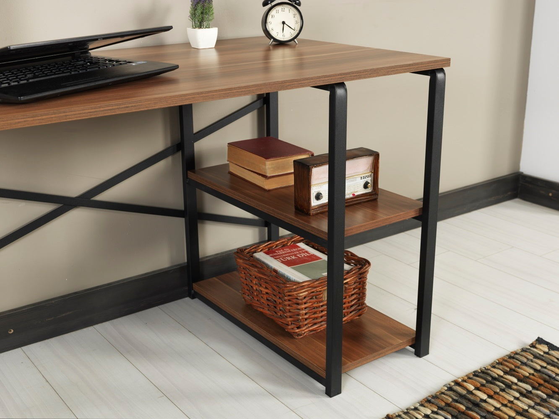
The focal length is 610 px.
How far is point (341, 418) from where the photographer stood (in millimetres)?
1598

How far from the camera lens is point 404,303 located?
2.17 m

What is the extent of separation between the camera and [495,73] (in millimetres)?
2941

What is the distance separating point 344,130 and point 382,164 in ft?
3.93

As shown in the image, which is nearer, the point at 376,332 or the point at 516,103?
the point at 376,332

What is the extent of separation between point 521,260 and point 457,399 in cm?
105

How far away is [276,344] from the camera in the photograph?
1826 millimetres

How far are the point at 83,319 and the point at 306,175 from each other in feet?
3.12

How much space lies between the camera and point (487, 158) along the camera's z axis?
308 cm

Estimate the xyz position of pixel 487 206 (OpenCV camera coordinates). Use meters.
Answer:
(1.07, -0.02, 3.14)

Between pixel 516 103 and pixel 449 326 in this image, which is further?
pixel 516 103

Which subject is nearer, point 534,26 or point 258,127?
point 258,127

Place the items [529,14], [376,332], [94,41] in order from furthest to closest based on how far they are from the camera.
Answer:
1. [529,14]
2. [376,332]
3. [94,41]

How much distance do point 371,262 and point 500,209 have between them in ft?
3.16

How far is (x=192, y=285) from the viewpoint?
221 cm

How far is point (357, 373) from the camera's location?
1.79 meters

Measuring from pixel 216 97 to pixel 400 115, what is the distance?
1.54m

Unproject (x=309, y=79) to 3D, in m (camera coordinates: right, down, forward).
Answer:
(0.07, -0.30, 1.39)

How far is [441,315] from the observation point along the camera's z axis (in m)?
2.11

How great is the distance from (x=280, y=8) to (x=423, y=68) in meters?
0.63

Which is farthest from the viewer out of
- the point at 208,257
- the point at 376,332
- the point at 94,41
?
the point at 208,257

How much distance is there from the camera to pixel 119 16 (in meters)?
1.89

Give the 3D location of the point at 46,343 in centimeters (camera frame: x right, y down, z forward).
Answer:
(-74, 43, 195)
